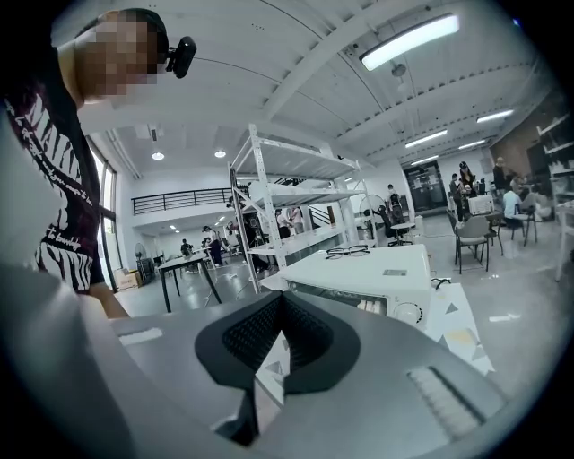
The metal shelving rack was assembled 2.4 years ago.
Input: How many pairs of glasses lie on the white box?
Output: There is one pair of glasses on it.
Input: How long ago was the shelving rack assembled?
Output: 2.4 years ago
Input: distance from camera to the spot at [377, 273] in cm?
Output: 26 centimeters
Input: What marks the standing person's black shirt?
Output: It has white printed lettering and jagged streaks.
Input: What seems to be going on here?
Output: Someone seems to be holding or testing a gripper device near a white box-shaped appliance.
